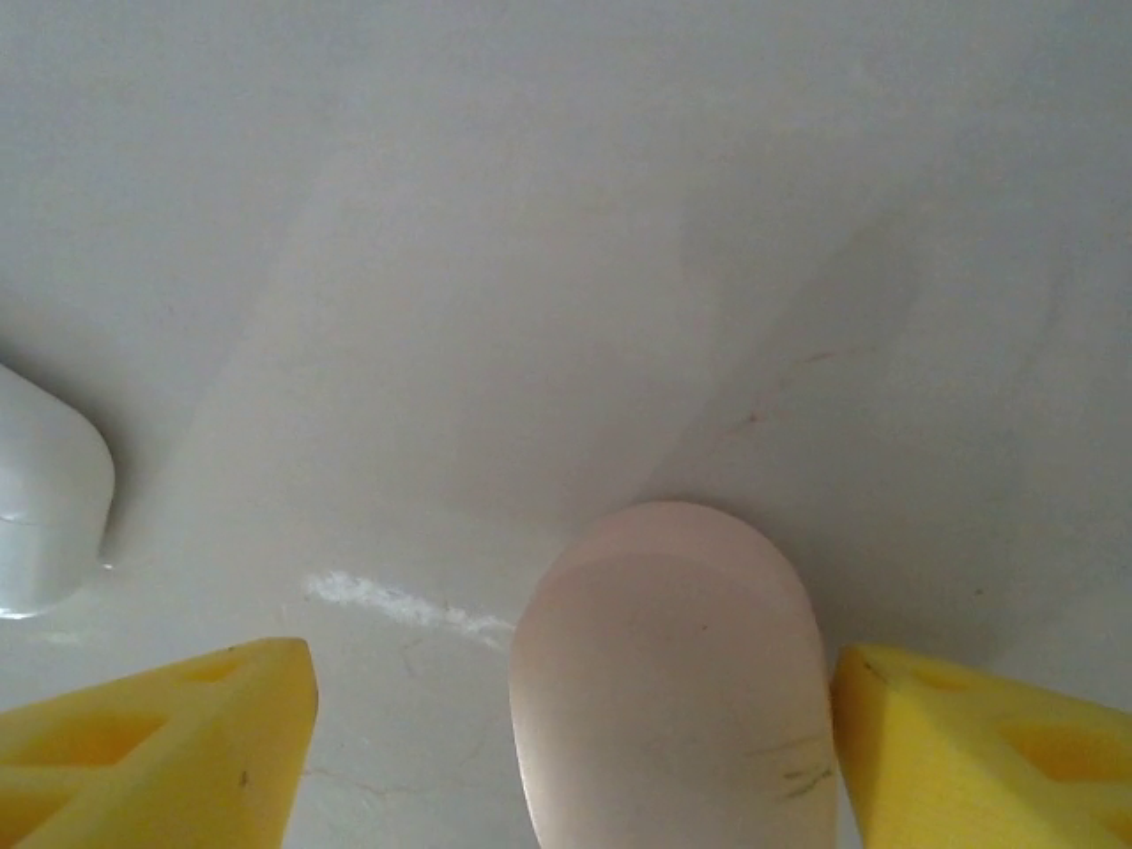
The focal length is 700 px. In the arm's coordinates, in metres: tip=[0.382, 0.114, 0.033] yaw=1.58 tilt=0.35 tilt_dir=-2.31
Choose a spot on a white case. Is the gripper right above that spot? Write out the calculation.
White case: at (45, 487)
Where the gripper would land: (572, 673)
Error right in the image ≈ -0.095 m
Error up in the image ≈ 0.016 m
Image right, in the arm's axes = (cos(yaw), sin(yaw)) = (cos(1.58), sin(1.58)) = (-0.009, 1.000)
Image up, in the arm's axes = (-sin(yaw), cos(yaw)) = (-1.000, -0.009)
Move = error right × image right + error up × image up = -0.095 × (-0.009, 1.000) + 0.016 × (-1.000, -0.009) = (-0.015, -0.095) m
New position = tip + move = (0.382, 0.114) + (-0.015, -0.095) = (0.367, 0.019) m
Length of the move = √((-0.015)² + (-0.095)²) = 0.096 m
Lined up (within 0.02 m)? 0.096 ≥ 0.02, so no
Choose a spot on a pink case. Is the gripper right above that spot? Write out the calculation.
Pink case: at (671, 692)
Where the gripper would land: (572, 673)
Error right in the image ≈ 0.013 m
Error up in the image ≈ 0.001 m
Image right, in the arm's axes = (cos(yaw), sin(yaw)) = (cos(1.58), sin(1.58)) = (-0.009, 1.000)
Image up, in the arm's axes = (-sin(yaw), cos(yaw)) = (-1.000, -0.009)
Move = error right × image right + error up × image up = 0.013 × (-0.009, 1.000) + 0.001 × (-1.000, -0.009) = (-0.001, 0.013) m
New position = tip + move = (0.382, 0.114) + (-0.001, 0.013) = (0.381, 0.127) m
Length of the move = √((-0.001)² + 0.013²) = 0.013 m
Lined up (within 0.02 m)? 0.013 < 0.02, so yes
